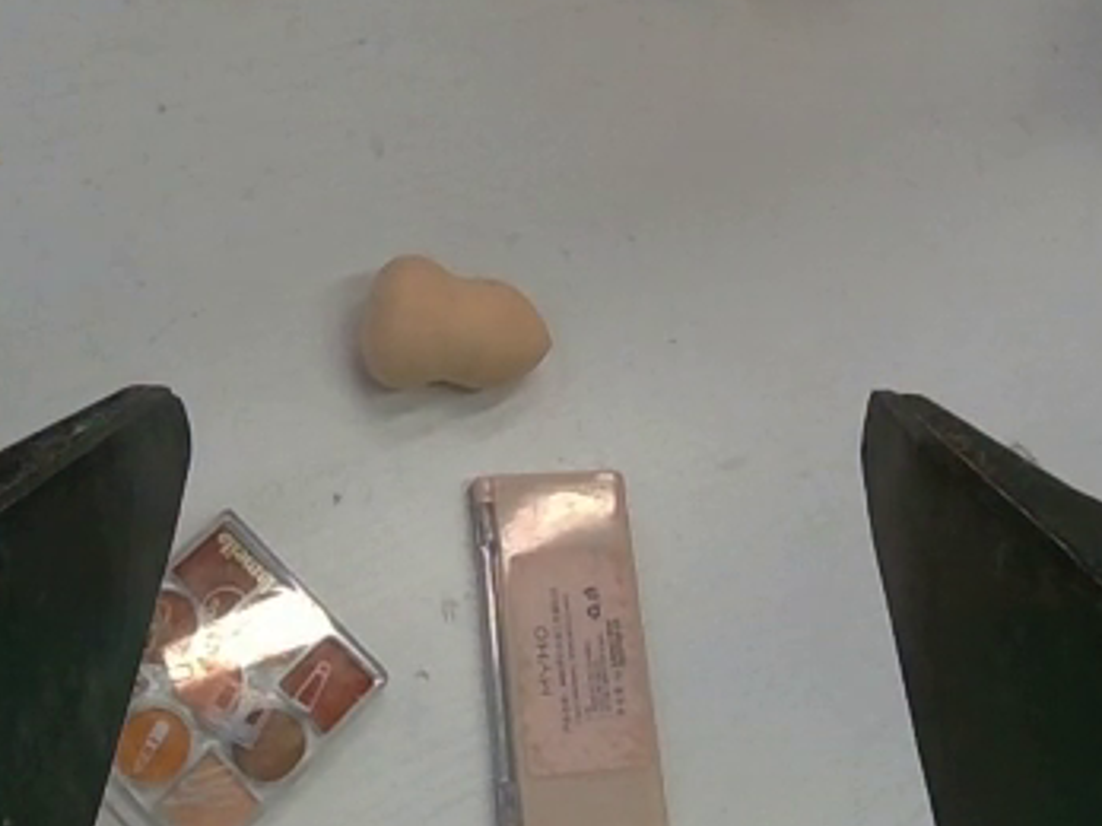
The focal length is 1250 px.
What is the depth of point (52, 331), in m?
0.359
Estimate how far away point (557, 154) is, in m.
0.430
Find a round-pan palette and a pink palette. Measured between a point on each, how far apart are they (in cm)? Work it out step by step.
Round-pan palette: at (236, 687), depth ≈ 32.9 cm
Pink palette: at (573, 659), depth ≈ 35.1 cm
Gap across the image ≈ 8.9 cm
Depth gap = 35.1 − 32.9 = 2.2 cm
Straight-line distance = √(gap across the image² + depth gap²) = √(8.9² + 2.2²) = 9.2 cm
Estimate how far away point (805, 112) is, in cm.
46.7
